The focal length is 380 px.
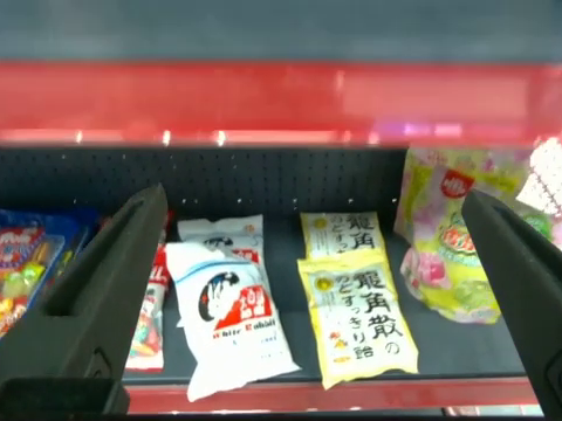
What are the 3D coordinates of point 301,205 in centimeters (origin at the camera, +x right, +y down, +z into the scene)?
(2.7, -0.7, 54.6)

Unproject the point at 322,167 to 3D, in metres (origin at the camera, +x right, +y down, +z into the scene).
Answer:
(0.052, -0.055, 0.502)

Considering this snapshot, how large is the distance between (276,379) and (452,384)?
188 mm

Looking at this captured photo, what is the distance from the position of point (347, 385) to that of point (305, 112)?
32.2 centimetres

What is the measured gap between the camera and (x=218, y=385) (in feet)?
1.245

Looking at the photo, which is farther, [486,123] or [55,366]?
[486,123]

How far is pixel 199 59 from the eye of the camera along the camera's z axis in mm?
180

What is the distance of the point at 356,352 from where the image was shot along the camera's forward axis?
1.328ft

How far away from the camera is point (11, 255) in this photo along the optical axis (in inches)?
18.75

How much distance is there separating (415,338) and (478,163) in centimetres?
21.1

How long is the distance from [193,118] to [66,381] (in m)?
0.134

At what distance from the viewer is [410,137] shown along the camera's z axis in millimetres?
179

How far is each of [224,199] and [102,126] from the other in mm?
361

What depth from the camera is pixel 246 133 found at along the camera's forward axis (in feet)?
0.584

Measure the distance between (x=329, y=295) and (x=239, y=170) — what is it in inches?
7.71

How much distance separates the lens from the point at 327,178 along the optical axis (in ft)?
1.686

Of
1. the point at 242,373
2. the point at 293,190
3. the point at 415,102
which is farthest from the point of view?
the point at 293,190

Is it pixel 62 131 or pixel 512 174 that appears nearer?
pixel 62 131

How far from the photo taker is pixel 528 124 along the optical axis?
0.590 ft

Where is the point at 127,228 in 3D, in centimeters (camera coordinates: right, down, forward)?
(-4.2, 0.5, 10.4)

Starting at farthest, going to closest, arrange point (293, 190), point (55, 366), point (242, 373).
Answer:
point (293, 190) > point (242, 373) > point (55, 366)

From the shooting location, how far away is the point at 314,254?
496 mm

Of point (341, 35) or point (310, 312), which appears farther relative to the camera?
point (310, 312)
